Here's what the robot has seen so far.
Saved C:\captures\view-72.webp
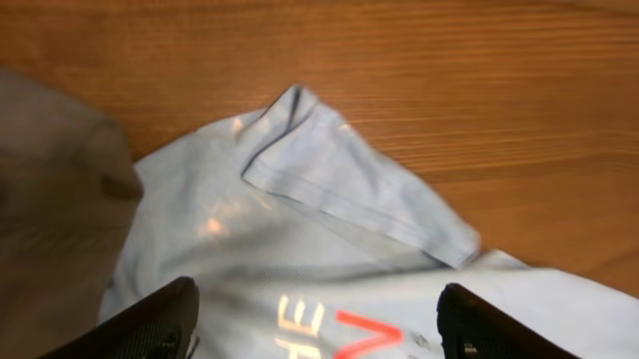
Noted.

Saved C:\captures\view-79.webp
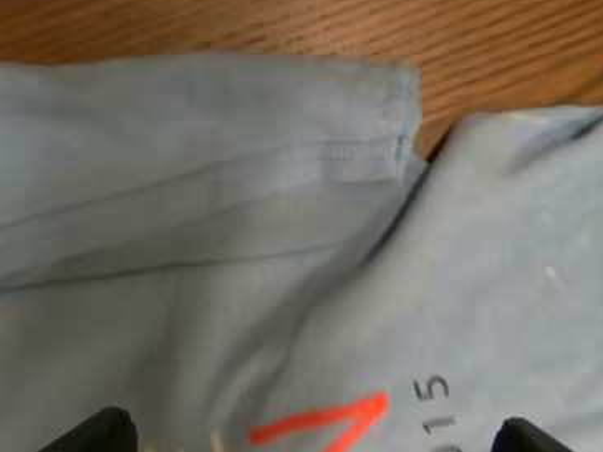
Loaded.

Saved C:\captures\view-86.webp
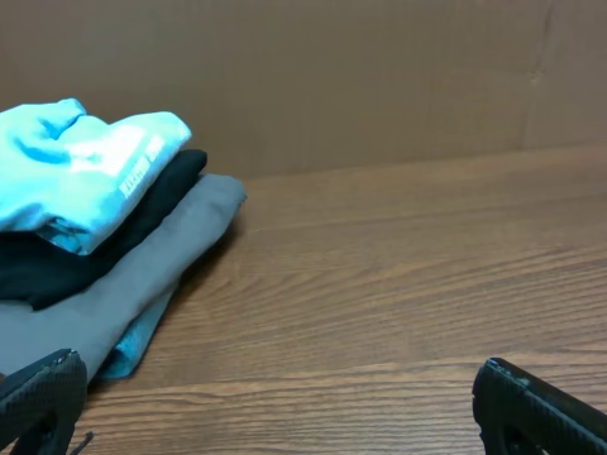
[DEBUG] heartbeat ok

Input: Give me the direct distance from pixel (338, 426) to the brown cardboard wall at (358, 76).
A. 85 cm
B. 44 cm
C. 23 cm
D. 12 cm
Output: B. 44 cm
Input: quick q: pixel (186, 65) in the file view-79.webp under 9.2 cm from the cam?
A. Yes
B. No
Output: B. No
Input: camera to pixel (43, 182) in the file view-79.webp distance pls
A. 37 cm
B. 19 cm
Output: B. 19 cm
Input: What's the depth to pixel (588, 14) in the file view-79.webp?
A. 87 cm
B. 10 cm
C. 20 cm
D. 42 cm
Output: C. 20 cm
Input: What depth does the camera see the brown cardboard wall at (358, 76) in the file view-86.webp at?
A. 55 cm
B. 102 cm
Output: A. 55 cm
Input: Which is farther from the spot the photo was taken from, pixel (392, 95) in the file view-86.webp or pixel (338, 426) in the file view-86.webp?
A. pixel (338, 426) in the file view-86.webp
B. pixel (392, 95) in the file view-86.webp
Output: B. pixel (392, 95) in the file view-86.webp
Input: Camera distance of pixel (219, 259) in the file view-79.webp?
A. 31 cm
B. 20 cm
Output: B. 20 cm
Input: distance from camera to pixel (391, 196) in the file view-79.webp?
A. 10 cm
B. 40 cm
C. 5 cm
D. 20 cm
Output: D. 20 cm
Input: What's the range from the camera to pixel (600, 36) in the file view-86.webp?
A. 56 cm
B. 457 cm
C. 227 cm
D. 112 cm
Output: A. 56 cm
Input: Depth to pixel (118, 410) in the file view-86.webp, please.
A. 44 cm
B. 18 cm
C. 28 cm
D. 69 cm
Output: C. 28 cm
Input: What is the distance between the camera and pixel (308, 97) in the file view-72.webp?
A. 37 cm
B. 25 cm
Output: B. 25 cm
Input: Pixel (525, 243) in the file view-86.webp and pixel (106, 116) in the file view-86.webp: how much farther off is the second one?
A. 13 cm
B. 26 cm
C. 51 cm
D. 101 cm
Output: A. 13 cm
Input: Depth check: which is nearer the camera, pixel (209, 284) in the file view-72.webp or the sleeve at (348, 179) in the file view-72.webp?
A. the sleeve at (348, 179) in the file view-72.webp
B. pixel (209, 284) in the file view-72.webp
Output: B. pixel (209, 284) in the file view-72.webp
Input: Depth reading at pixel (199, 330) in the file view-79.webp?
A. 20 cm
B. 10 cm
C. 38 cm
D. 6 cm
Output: A. 20 cm
